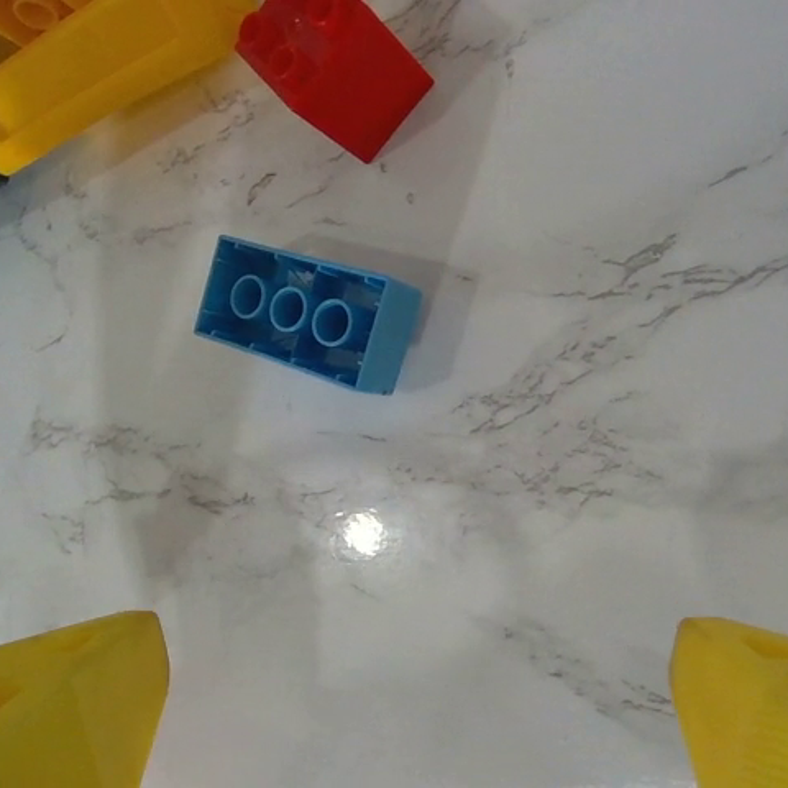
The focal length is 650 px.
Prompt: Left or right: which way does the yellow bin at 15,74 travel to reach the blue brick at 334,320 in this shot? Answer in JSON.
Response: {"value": "right"}

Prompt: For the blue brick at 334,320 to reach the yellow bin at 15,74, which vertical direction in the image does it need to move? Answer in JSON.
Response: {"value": "up"}

